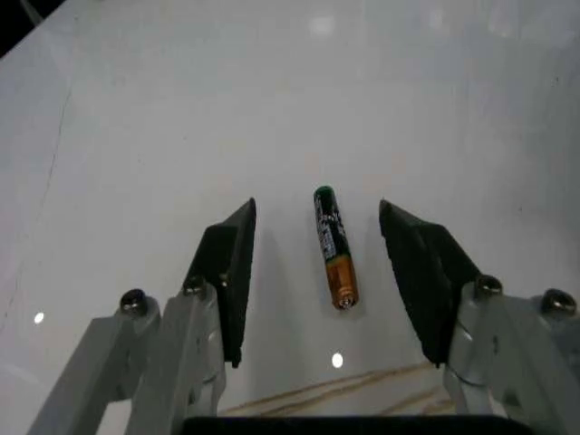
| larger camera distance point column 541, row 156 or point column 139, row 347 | point column 541, row 156 |
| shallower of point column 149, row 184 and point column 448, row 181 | point column 448, row 181 |
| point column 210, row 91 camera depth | 21cm |
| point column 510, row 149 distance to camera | 14cm |
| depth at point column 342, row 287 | 12cm |
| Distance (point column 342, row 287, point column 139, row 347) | 7cm |
